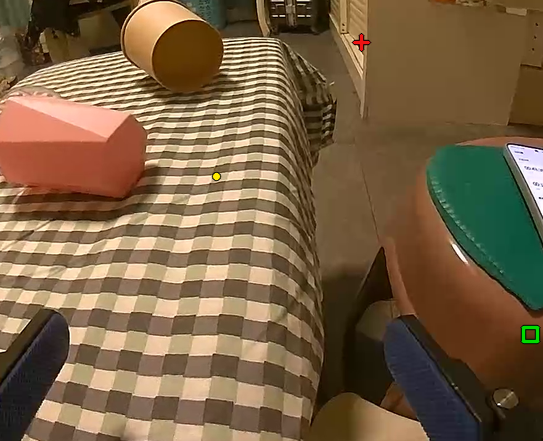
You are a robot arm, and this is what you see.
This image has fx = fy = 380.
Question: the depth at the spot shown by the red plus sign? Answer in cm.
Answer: approx. 150.9 cm

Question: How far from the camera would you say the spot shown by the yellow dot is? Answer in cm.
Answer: approx. 23.3 cm

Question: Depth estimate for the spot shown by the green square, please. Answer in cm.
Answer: approx. 19.8 cm

